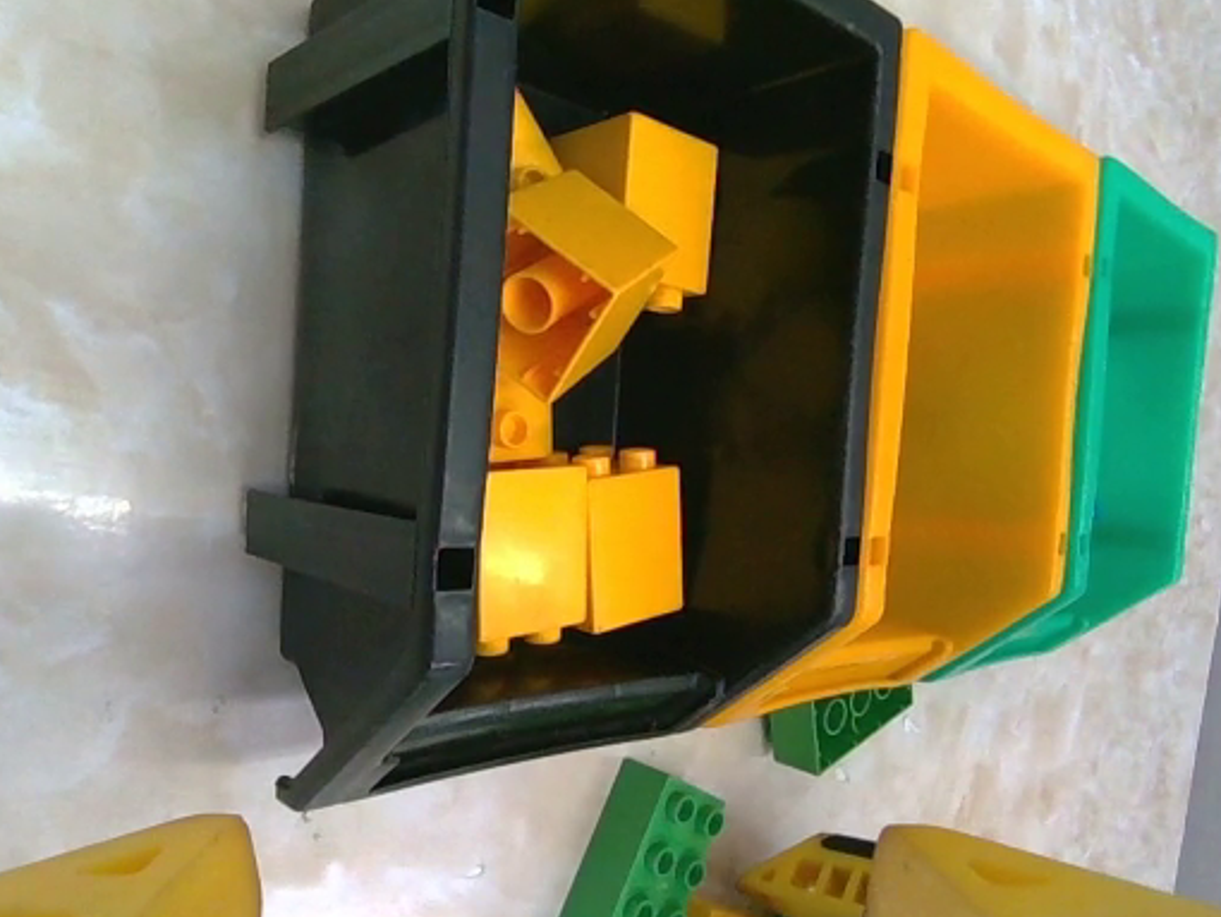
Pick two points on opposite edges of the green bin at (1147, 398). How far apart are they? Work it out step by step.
True size ≈ 18.0 cm
Edges: (1046, 653), (1192, 219)
Apparent size = √((1192 − 1046)² + (653 − 219)²) = 458 px
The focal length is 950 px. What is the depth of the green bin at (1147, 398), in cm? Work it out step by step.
Distance = focal length × true size / apparent size = 950 × 18.0 / 458 = 37.3 cm
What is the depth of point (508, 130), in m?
0.15
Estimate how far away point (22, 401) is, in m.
0.18
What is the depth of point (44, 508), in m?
0.18
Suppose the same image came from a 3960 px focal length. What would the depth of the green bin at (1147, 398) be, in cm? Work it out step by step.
Distance = focal length × true size / apparent size = 3960 × 18.0 / 458 = 155.6 cm
